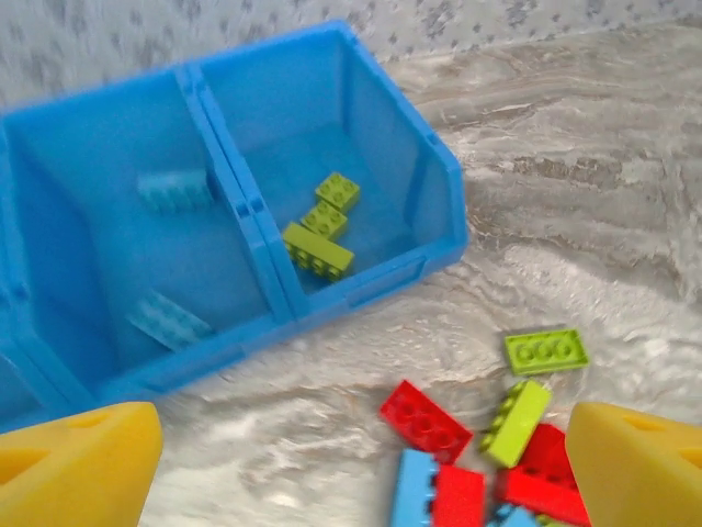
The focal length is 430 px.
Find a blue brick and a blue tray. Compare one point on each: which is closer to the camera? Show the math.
Blue brick: at (415, 493), depth: about 28.3 cm
Blue tray: at (269, 115), depth: about 43.6 cm
Depths: 28.3 < 43.6
Closer to the camera: blue brick
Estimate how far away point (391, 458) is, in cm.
32.1
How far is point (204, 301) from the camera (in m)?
0.376
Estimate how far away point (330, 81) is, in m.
0.435
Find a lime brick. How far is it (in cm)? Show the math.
Pixel: (546, 351)
Opposite edges: (508, 356), (583, 347)
Span in the image = sqrt((583 - 508)^2 + (356 - 347)^2) = 76 px
Real span: about 6.4 cm
Distance from the camera = focal length * real span / span in the image = 430 * 6.4 / 76 = 36.2 cm
